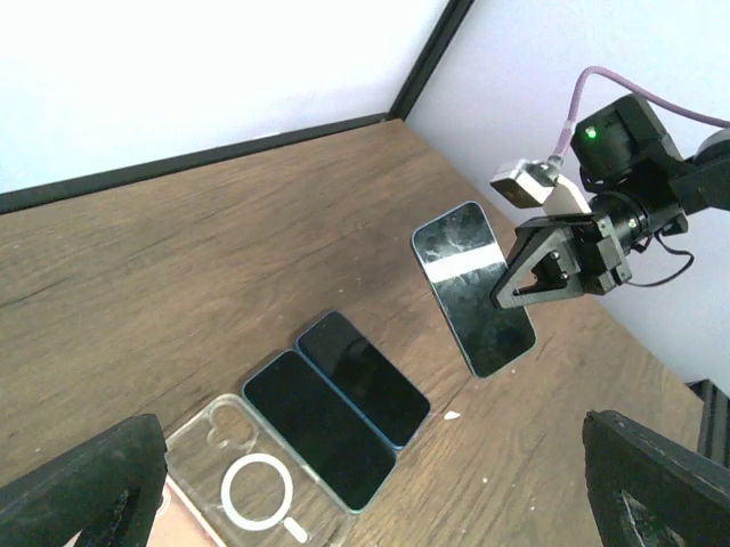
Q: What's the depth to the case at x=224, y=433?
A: 363 millimetres.
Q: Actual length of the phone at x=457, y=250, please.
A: 141 millimetres.
